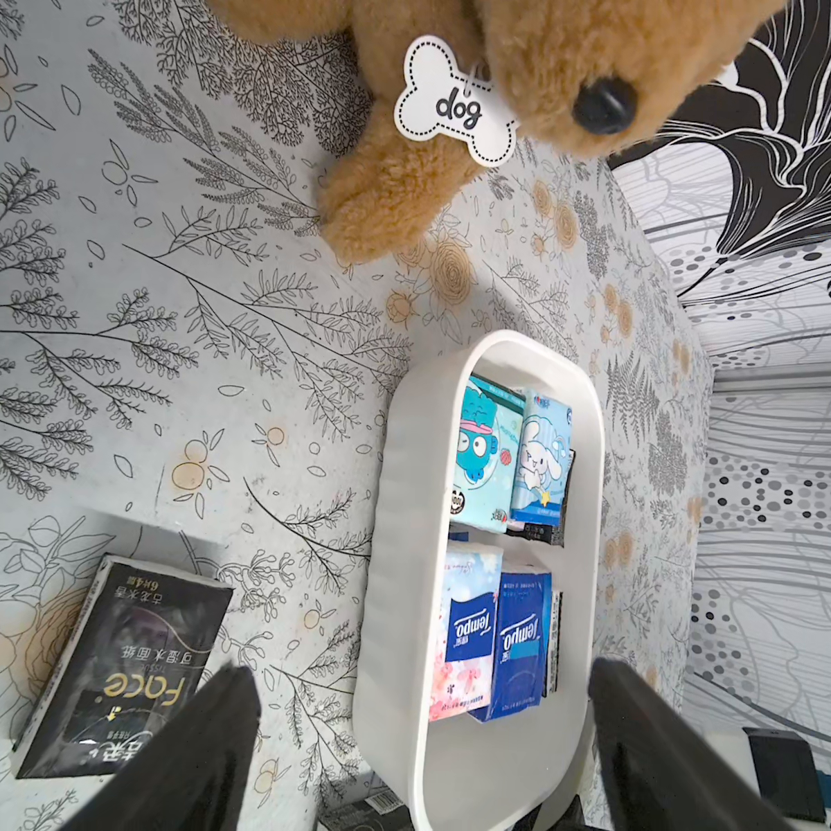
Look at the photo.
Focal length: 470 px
The straight-line distance between the gripper tips and the box at pixel <390, 575> is 15 centimeters.
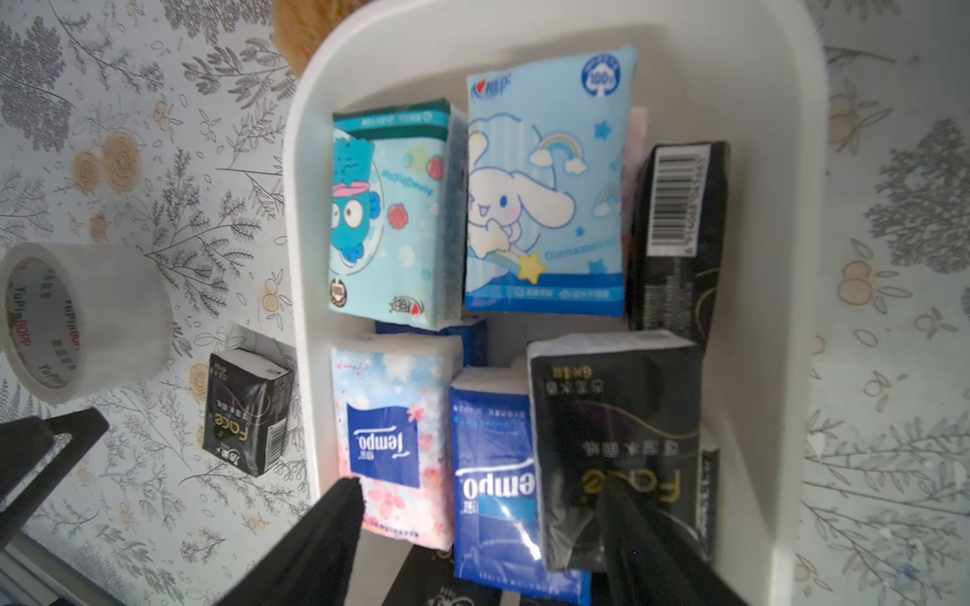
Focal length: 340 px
The straight-line distance between the gripper tips and the tape roll at pixel <120, 314> is 27 centimeters.
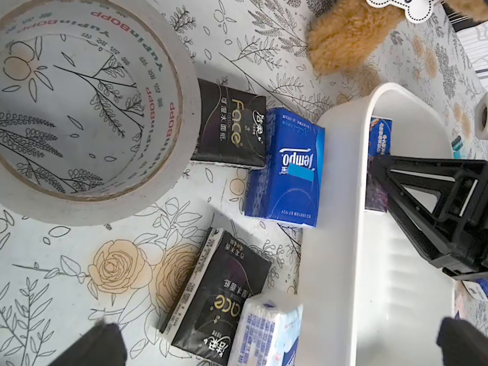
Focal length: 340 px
The straight-line distance between the gripper tips and the pink-white packet at pixel <266, 362> is 12 centimeters.
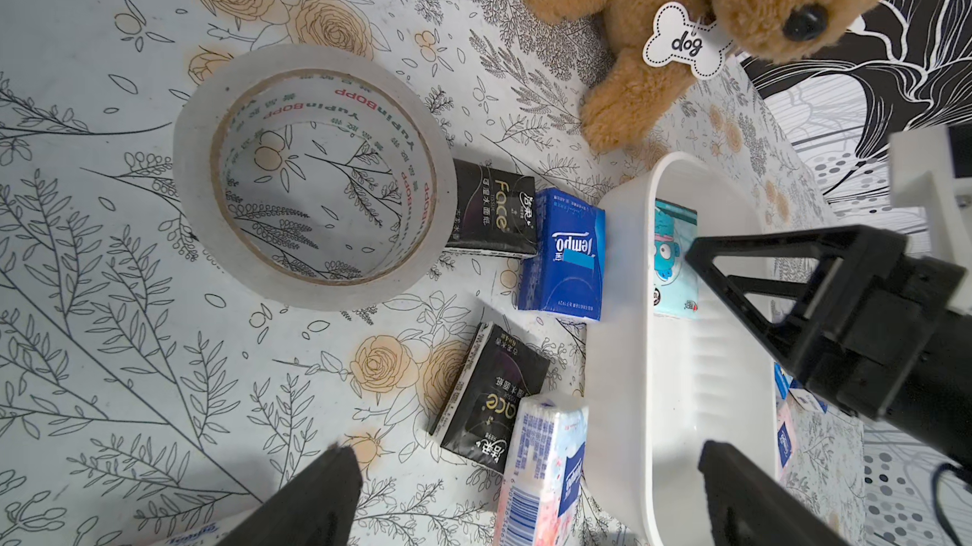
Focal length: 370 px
The straight-line distance between the gripper tips and the tape roll at pixel <313, 175> is 16 centimeters.
